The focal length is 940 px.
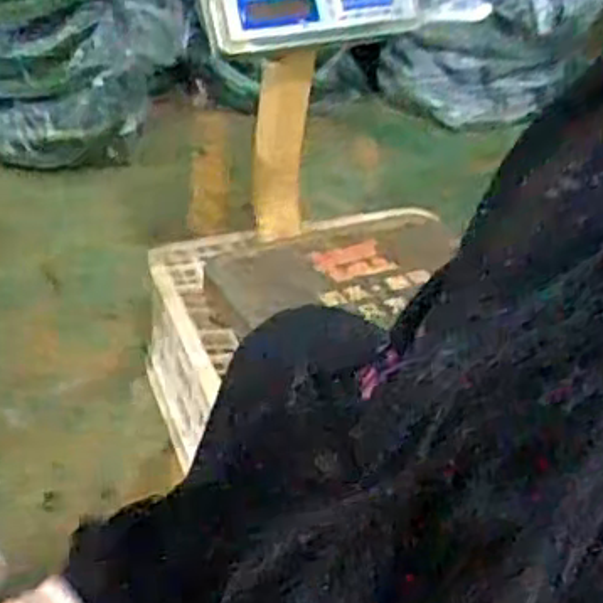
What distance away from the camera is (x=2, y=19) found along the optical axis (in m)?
1.71

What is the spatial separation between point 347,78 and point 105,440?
1.07 metres

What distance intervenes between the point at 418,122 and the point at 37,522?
4.023 feet

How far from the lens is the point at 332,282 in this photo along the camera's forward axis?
3.442 feet

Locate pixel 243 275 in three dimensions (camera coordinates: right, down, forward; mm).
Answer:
(-66, -26, 1034)

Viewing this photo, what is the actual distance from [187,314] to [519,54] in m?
1.15

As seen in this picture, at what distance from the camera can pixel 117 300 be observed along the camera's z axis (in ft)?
4.76

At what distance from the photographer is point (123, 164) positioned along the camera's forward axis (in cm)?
191.3

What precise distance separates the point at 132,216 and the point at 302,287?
2.480ft

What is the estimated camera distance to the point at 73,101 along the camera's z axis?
5.883 feet

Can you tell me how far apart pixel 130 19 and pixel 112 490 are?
110.9 cm

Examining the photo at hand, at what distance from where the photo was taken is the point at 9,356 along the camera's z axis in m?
1.27

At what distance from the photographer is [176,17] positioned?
2.00m

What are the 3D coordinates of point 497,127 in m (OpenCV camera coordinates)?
(0.356, -0.317, 1.938)

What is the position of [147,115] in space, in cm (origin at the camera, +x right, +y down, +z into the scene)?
(-32.1, -37.4, 196.2)

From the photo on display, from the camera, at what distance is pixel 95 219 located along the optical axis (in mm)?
1636

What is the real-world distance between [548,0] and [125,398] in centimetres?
120.4

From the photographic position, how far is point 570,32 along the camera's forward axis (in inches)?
78.71
